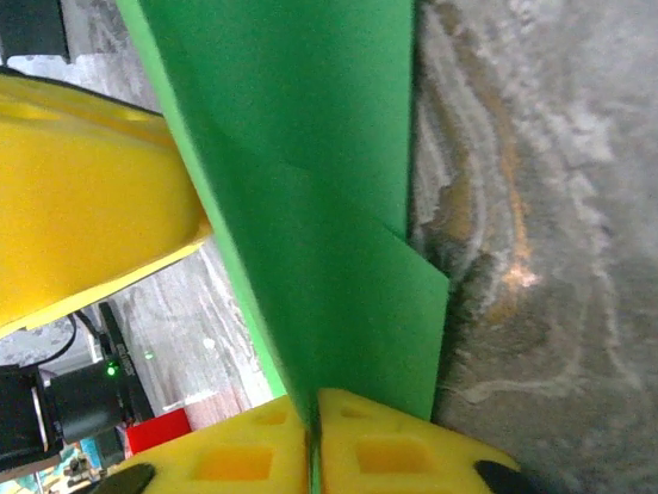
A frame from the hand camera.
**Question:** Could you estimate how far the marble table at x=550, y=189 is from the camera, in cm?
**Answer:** 5

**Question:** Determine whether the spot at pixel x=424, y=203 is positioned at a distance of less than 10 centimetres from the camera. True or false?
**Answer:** true

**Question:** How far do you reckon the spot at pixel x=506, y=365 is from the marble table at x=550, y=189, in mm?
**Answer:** 25

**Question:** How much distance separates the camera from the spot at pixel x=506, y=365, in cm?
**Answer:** 6

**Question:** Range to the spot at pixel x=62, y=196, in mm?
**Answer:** 66

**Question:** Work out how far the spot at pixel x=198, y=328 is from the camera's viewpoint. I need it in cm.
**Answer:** 19

